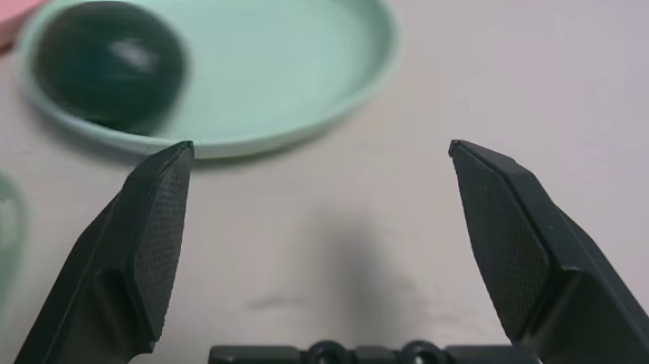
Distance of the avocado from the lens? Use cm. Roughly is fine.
16 centimeters
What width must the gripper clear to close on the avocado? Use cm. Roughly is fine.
6 centimeters
